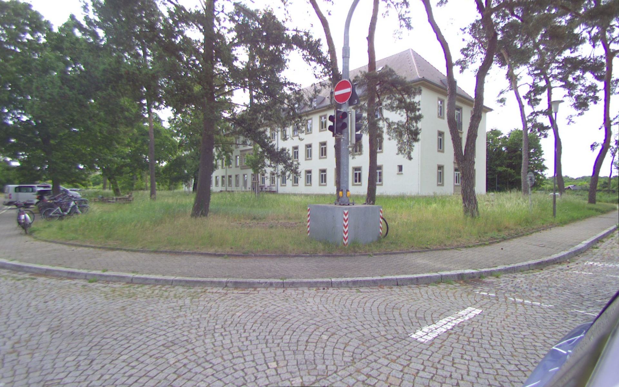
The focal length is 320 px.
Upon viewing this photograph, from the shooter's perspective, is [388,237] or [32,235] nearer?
[388,237]

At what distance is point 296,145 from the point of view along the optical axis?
153 feet

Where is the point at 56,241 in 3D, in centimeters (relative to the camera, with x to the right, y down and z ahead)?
(-681, 136, 877)

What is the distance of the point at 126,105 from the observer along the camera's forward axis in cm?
992

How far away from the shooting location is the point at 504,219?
11311 millimetres

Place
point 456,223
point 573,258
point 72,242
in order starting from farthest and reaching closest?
point 456,223 > point 72,242 > point 573,258

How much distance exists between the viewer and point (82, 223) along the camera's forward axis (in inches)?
413

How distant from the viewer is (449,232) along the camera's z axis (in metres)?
9.77

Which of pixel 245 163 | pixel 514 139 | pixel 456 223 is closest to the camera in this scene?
pixel 456 223

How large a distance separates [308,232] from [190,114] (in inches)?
188

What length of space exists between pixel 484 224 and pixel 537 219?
15.2 feet

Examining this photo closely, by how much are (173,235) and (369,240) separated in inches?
214

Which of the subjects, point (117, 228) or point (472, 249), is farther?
point (117, 228)

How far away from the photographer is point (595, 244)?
31.5ft

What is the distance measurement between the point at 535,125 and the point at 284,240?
70.3 ft

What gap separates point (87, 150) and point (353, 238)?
80.0 ft

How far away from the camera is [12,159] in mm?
22065

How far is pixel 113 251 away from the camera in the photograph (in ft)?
24.9

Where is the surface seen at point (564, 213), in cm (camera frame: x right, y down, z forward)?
(1237, 110, 1525)

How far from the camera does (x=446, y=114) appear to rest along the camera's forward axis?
34.9 m

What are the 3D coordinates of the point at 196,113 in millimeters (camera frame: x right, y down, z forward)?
(-3251, -2193, 9534)

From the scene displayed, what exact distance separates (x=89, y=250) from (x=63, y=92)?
3.51 m
